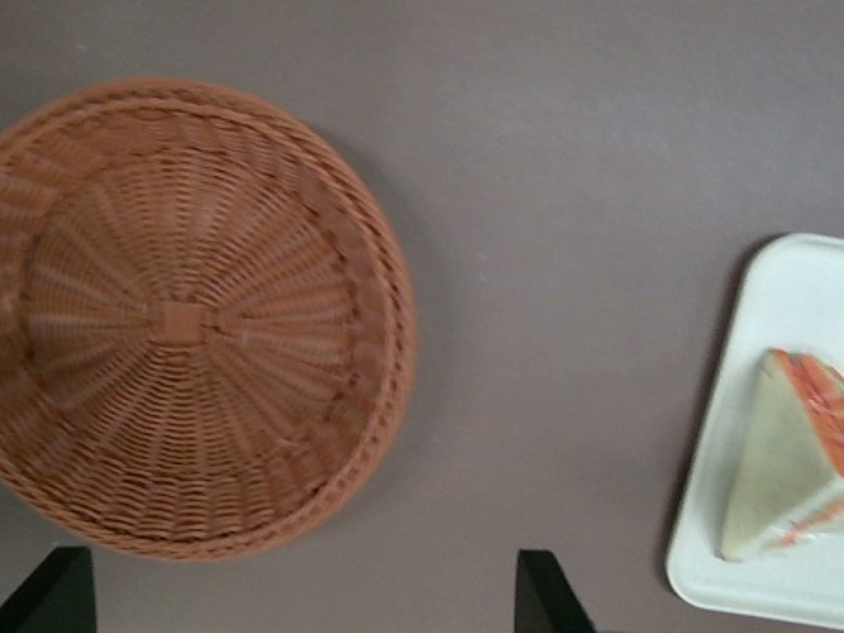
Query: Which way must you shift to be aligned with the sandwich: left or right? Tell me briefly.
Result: For the sandwich, it's right.
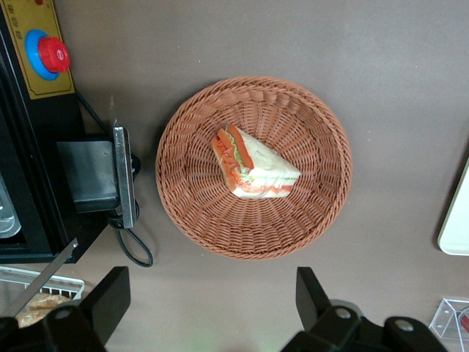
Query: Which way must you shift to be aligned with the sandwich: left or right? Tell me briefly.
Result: For the sandwich, it's right.
